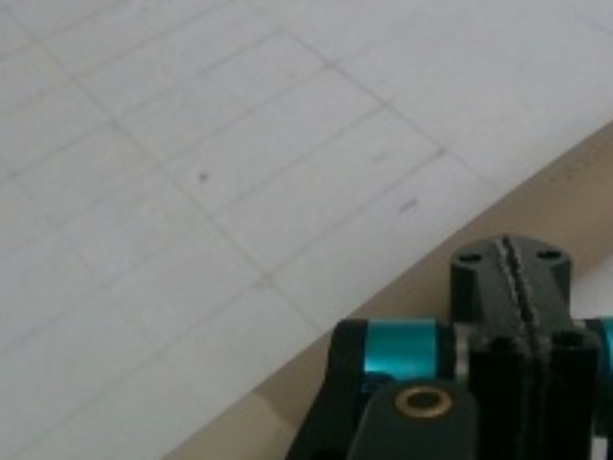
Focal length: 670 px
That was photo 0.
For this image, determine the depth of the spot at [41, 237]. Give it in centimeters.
14.6
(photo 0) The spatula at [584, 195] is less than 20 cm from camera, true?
yes
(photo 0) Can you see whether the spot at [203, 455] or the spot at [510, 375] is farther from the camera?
spot at [203, 455]
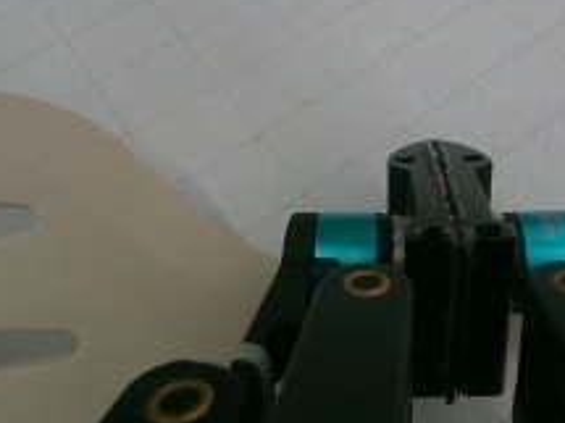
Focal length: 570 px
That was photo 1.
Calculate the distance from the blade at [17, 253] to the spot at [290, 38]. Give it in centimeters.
8.0
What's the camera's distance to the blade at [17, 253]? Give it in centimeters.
10.8
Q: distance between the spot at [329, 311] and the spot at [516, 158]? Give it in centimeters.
7.6
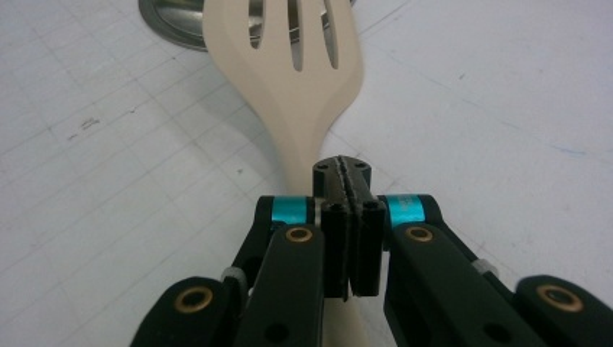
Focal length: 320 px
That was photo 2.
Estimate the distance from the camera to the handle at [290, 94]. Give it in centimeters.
13.3
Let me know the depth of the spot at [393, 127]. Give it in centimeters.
14.4
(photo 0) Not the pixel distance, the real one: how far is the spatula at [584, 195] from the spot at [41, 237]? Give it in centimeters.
10.6
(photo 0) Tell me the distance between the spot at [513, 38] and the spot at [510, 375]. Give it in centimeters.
12.1
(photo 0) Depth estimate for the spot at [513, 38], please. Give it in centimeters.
16.5
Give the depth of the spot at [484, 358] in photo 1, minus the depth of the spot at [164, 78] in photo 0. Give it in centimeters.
-9.7
